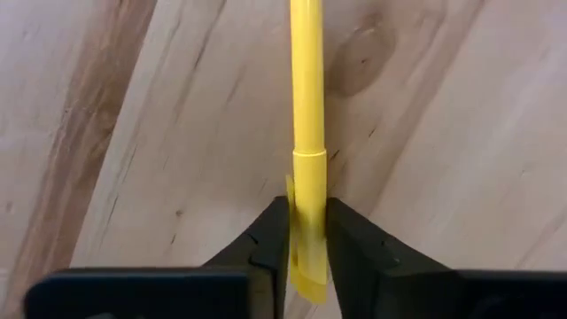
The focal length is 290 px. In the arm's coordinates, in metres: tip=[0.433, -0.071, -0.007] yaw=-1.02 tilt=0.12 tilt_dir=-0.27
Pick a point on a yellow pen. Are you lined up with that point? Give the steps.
Yellow pen: at (306, 106)
Going straight down, the gripper lands at: (311, 212)
Offset right in the image ~ -0.003 m
Offset up in the image ~ 0.041 m
Image right, in the arm's axes = (cos(yaw), sin(yaw)) = (cos(-1.02), sin(-1.02)) = (0.523, -0.852)
Image up, in the arm's axes = (-sin(yaw), cos(yaw)) = (0.852, 0.523)
Move = offset right * image right + offset up * image up = -0.003 * (0.523, -0.852) + 0.041 * (0.852, 0.523) = (0.033, 0.024) m
Goal = tip + move = (0.433, -0.071) + (0.033, 0.024) = (0.466, -0.047) m
Length of the move = sqrt(0.033**2 + 0.024**2) = 0.041 m
Lined up (within 0.02 m)? 0.041 >= 0.02, so no
